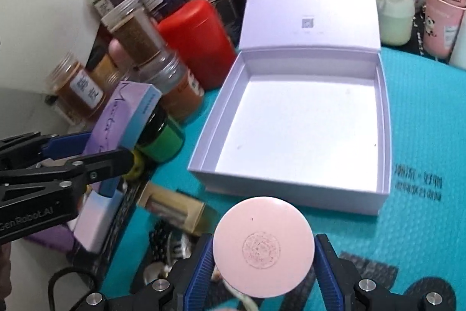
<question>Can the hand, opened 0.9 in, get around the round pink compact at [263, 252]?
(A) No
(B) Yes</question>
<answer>A</answer>
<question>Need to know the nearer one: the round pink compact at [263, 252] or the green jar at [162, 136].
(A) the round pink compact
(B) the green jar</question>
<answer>A</answer>
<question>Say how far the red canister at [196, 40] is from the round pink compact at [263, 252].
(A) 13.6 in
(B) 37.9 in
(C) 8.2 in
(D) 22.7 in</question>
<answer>A</answer>
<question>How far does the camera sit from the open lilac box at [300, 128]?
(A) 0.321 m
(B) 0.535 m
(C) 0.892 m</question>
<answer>A</answer>
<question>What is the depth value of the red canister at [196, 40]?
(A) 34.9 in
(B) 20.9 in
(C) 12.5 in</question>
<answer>C</answer>
